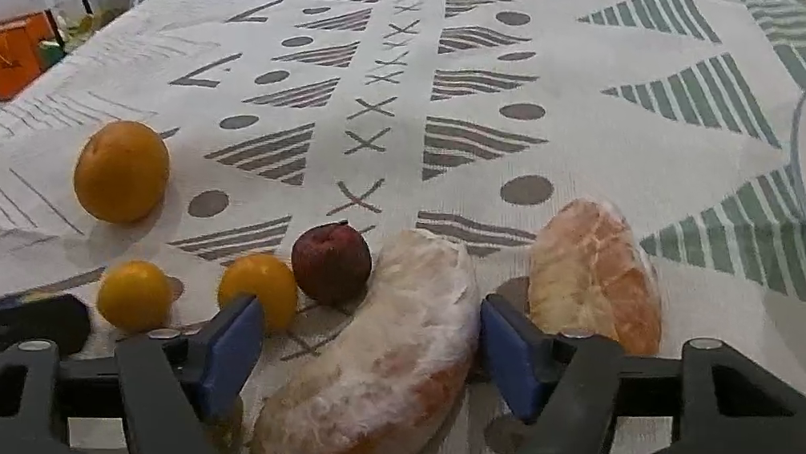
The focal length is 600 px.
**Question:** What's the depth to the red fruit?
**Answer:** It's about 6.8 inches away.

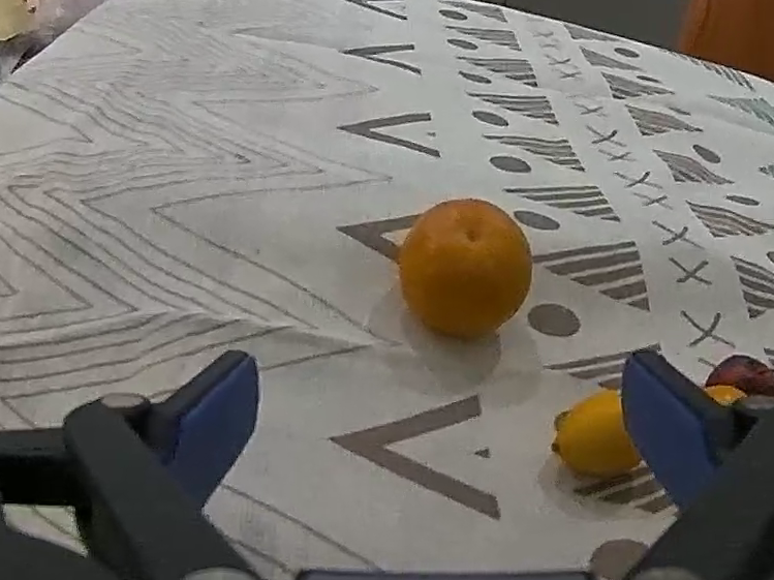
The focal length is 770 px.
**Question:** What's the depth to the dark red fruit @ 736,370?
**Answer:** It's about 9.0 inches away.

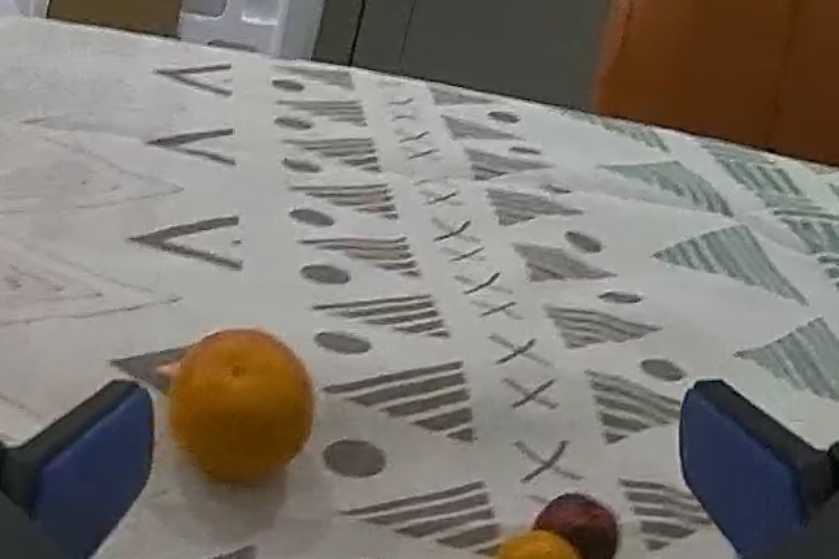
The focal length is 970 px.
**Question:** What's the depth to the dark red fruit @ 578,520?
**Answer:** It's about 9.9 inches away.

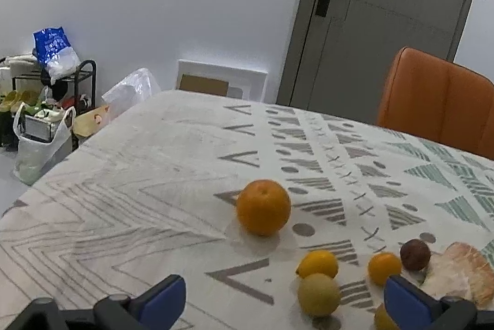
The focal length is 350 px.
**Question:** What's the depth to the bigger orange?
**Answer:** It's about 9.7 inches away.

